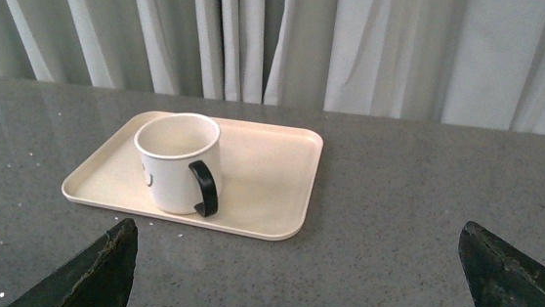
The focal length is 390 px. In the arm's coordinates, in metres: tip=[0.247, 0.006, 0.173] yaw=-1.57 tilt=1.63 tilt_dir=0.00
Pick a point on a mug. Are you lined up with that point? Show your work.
Mug: at (179, 144)
Spot straight below the gripper: below the picture
Gap right in the picture ≈ -0.117 m
Gap up in the picture ≈ 0.345 m
Picture right, in the arm's axes = (cos(yaw), sin(yaw)) = (cos(-1.57), sin(-1.57)) = (0.001, -1.000)
Picture up, in the arm's axes = (-sin(yaw), cos(yaw)) = (1.000, 0.001)
Move = gap right × picture right + gap up × picture up = -0.117 × (0.001, -1.000) + 0.345 × (1.000, 0.001) = (0.345, 0.117) m
New position = tip + move = (0.247, 0.006) + (0.345, 0.117) = (0.592, 0.123) m
Distance to move = √(0.345² + 0.117²) = 0.364 m
Lined up (within 0.02 m)? 0.364 ≥ 0.02, so no
